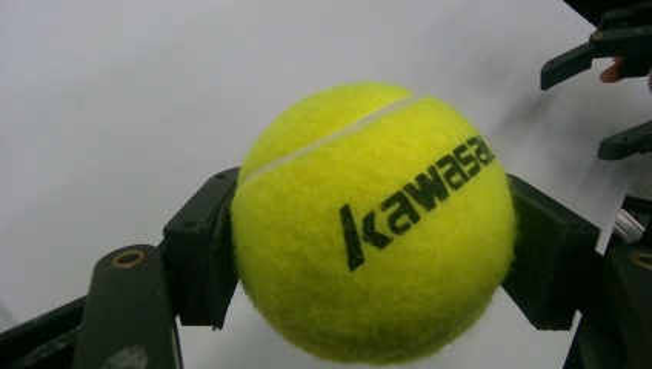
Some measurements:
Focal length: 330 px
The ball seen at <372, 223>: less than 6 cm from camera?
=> Yes
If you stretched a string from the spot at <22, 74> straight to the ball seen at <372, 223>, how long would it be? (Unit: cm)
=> About 27.7 cm
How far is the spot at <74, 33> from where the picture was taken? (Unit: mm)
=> About 235 mm
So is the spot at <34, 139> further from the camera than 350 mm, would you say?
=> No
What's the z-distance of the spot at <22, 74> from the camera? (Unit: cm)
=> About 21.7 cm
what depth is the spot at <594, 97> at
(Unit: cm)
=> About 35.7 cm
